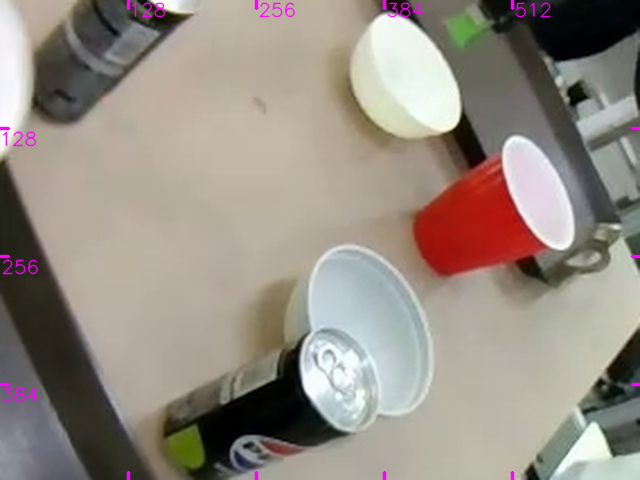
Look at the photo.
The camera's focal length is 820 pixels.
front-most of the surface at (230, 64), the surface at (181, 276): surface at (181, 276)
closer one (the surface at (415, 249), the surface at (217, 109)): surface at (217, 109)
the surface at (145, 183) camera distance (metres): 0.496
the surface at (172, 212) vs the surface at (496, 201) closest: surface at (172, 212)
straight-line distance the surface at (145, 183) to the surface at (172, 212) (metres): 0.025
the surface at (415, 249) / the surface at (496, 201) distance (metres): 0.102
